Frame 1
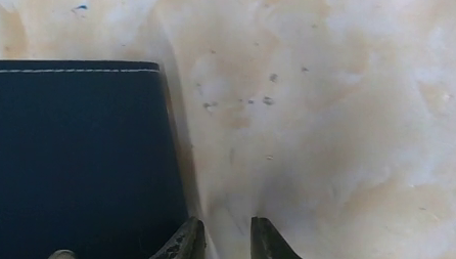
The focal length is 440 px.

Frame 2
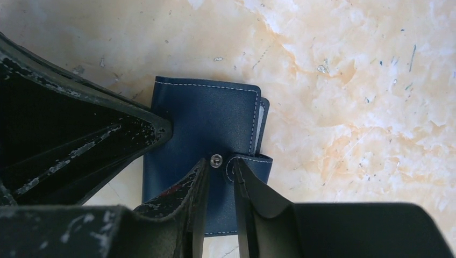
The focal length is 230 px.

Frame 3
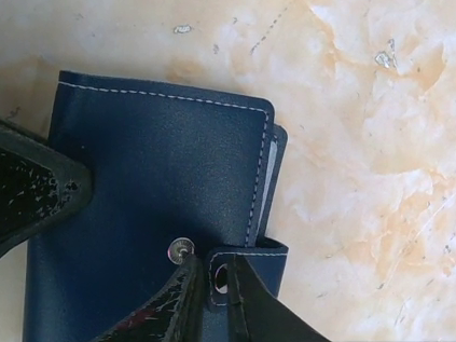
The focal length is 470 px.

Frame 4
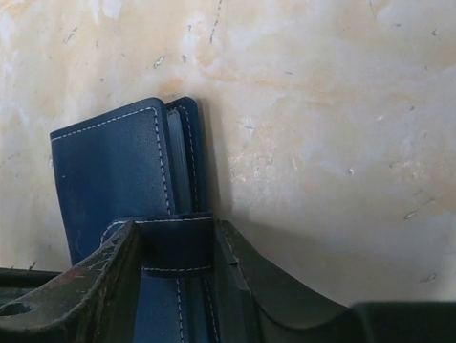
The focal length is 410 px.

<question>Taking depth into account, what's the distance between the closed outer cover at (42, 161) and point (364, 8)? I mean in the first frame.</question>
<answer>9.9 cm</answer>
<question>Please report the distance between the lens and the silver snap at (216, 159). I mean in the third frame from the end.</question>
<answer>15.3 cm</answer>
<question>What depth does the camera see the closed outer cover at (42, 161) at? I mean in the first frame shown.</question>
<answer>11.4 cm</answer>
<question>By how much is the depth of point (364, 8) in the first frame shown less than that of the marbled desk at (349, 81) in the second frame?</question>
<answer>6.6 cm</answer>
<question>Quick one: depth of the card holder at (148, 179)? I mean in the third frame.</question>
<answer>14.1 cm</answer>
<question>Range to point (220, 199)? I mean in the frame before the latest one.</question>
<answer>15.1 cm</answer>
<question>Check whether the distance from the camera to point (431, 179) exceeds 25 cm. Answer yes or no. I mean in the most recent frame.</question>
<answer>no</answer>
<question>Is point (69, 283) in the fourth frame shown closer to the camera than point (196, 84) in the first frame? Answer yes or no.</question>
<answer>yes</answer>
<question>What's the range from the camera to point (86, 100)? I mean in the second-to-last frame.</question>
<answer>12.8 cm</answer>
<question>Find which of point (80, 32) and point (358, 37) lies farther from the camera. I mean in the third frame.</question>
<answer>point (358, 37)</answer>
